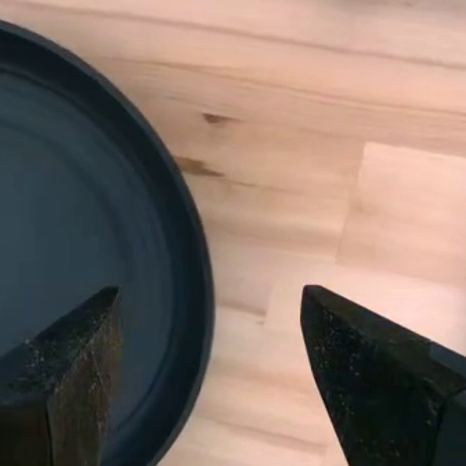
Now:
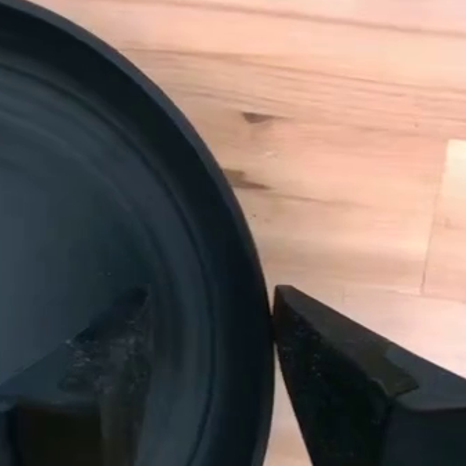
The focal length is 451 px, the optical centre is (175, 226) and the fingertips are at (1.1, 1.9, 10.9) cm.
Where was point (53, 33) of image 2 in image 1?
[42, 52]
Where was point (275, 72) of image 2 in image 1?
[232, 82]
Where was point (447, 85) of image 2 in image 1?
[368, 97]
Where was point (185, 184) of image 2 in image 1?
[155, 174]
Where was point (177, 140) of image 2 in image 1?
[146, 143]
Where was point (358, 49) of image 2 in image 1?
[300, 64]
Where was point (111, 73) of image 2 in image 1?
[93, 86]
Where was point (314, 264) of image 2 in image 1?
[255, 236]
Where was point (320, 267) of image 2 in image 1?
[259, 239]
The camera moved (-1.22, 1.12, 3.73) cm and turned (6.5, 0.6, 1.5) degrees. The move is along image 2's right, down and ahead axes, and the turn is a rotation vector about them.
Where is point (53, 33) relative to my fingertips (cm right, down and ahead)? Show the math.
Same point in image 1: (42, 52)
Lens distortion: small
Without the rotation = (42, 52) rotated by (-6.5, -0.6, -1.5) degrees = (38, 112)
Disparity in y = 112 − 33 = 79 px
Pixels from centre = 112 − 226 = -114 px
Depth = (focal length × move down − pixels from centre × move ahead) / disparity = (451 × 1.12 − (-114) × 3.73) / 79 = (505.12 − (-425.22)) / 79 = 930.34 / 79 = 11.8 cm
Right of the camera = (x − centre x) × depth / focal length = (53 − 175) × 11.8 / 451 = -3.2 cm
Down from the camera = (y − centre y) × depth / focal length = (33 − 226) × 11.8 / 451 = -5.0 cm
Offset = (right, down, depth) − fingertips = (-3.2, -5.0, 11.8) − (1.1, 1.9, 10.9) = (-4.3, -6.9, 0.9) cm
Would the fingertips close on that exact spot? no
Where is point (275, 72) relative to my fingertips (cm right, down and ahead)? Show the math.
Same point in image 1: (232, 82)
Lens distortion: small
Without the rotation = (232, 82) rotated by (-6.5, -0.6, -1.5) degrees = (223, 135)
Disparity in y = 135 − 72 = 63 px
Pixels from centre = 135 − 226 = -91 px
Depth = (focal length × move down − pixels from centre × move ahead) / disparity = (451 × 1.12 − (-91) × 3.73) / 63 = (505.12 − (-339.43)) / 63 = 844.55 / 63 = 13.4 cm
Right of the camera = (x − centre x) × depth / focal length = (275 − 175) × 13.4 / 451 = 3.0 cm
Down from the camera = (y − centre y) × depth / focal length = (72 − 226) × 13.4 / 451 = -4.6 cm
Offset = (right, down, depth) − fingertips = (3.0, -4.6, 13.4) − (1.1, 1.9, 10.9) = (1.9, -6.5, 2.5) cm
Would the fingertips close on that exact spot? no
